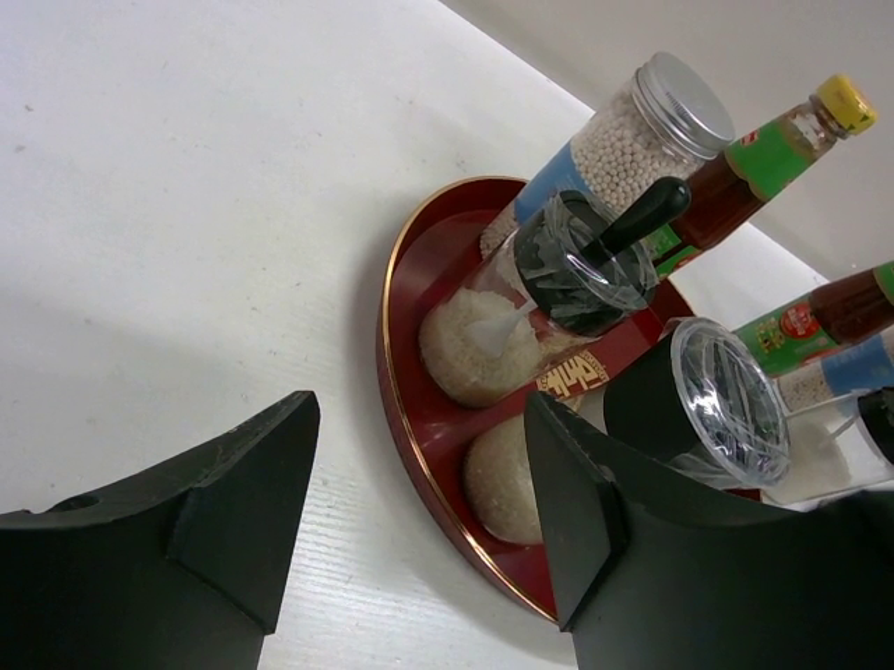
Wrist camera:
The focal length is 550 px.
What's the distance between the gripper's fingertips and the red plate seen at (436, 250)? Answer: 203 millimeters
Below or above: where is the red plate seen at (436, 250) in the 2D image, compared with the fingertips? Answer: above
